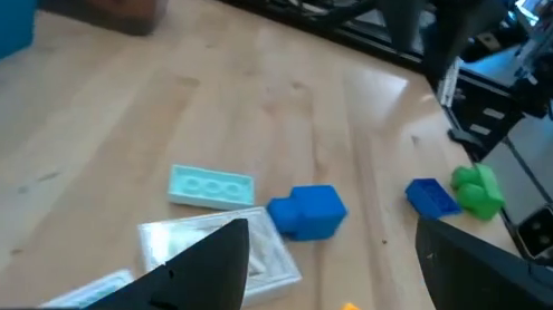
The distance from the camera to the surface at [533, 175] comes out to 2377mm.
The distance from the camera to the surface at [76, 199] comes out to 254mm.
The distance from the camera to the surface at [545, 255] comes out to 330mm.
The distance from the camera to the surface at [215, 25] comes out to 552mm.
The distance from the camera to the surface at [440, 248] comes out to 87mm.
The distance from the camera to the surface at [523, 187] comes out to 2208mm.
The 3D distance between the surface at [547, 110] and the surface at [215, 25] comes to 677mm.
